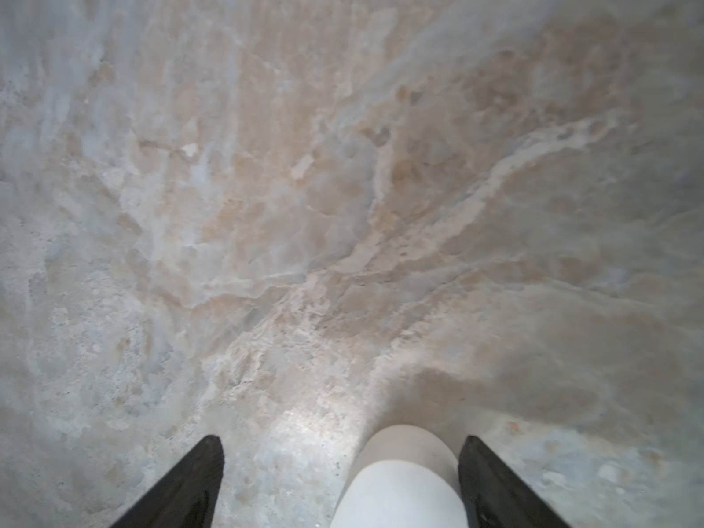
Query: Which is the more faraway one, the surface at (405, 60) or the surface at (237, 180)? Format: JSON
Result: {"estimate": "surface at (237, 180)"}
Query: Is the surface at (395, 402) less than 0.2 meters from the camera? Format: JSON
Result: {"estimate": true}
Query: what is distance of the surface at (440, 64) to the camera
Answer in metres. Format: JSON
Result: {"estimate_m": 0.10}
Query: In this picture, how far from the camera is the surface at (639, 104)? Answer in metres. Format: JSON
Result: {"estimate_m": 0.09}
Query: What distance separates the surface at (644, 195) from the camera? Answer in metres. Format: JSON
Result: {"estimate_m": 0.09}
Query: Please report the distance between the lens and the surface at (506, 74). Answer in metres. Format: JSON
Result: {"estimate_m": 0.10}
